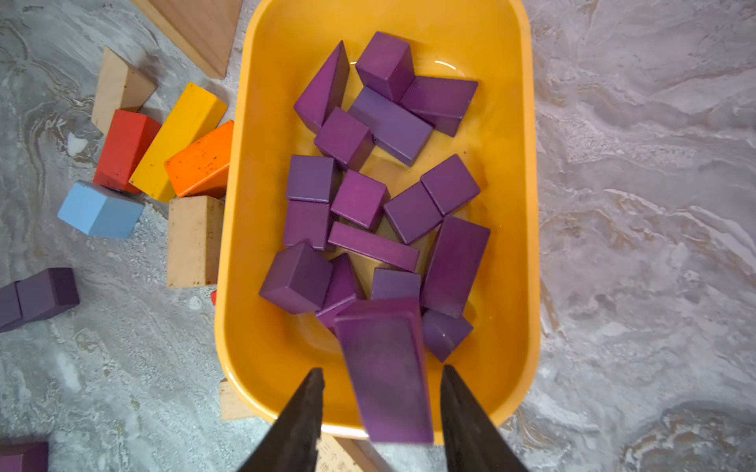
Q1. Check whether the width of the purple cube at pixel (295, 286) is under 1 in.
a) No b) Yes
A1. a) No

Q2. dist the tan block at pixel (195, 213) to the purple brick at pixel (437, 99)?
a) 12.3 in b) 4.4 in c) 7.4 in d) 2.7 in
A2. c) 7.4 in

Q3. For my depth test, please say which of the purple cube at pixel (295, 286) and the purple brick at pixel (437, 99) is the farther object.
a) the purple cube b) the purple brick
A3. b) the purple brick

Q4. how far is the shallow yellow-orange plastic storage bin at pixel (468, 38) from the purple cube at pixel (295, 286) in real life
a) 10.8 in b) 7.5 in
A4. b) 7.5 in

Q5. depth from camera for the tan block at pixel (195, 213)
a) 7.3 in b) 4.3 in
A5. a) 7.3 in

